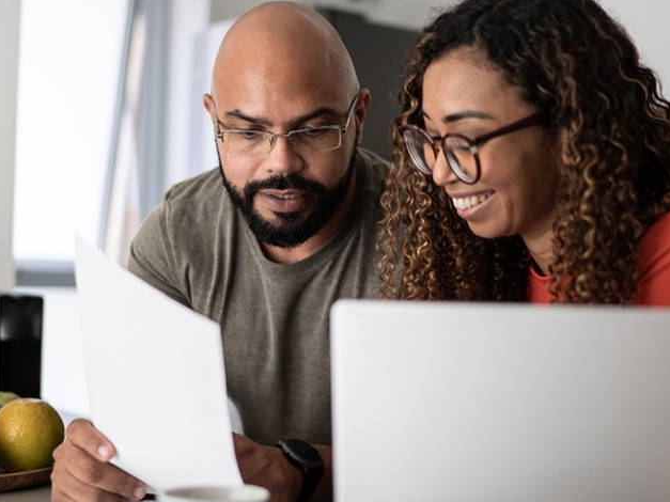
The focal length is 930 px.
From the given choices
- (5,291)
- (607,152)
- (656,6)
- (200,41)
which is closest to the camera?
(607,152)

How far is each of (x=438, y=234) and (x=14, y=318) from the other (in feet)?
3.17

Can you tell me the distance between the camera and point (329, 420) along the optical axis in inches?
63.3

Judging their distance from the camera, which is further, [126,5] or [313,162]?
[126,5]

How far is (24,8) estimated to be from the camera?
376cm

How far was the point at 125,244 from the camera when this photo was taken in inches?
162

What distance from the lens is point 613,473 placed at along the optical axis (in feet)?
2.00

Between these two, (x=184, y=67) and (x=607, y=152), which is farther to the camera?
(x=184, y=67)

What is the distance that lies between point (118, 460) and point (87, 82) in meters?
3.41

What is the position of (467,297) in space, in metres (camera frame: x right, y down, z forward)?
(0.18, 0.06, 1.25)

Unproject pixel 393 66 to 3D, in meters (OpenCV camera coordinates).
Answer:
(0.20, -0.64, 3.24)

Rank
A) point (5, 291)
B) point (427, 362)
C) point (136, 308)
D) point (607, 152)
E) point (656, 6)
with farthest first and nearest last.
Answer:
1. point (656, 6)
2. point (5, 291)
3. point (607, 152)
4. point (136, 308)
5. point (427, 362)

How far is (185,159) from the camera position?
3993 millimetres

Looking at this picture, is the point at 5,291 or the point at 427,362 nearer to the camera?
the point at 427,362

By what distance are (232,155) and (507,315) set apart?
0.99 m

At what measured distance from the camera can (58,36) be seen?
3.90m

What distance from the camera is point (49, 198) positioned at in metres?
3.99

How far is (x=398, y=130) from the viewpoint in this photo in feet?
4.27

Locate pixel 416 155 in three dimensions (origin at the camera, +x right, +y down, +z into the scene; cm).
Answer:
(10, -12, 118)

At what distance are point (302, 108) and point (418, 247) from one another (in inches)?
13.5

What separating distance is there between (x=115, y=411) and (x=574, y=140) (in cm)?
58

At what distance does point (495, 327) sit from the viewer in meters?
0.59

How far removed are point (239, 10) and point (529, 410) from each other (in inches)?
143
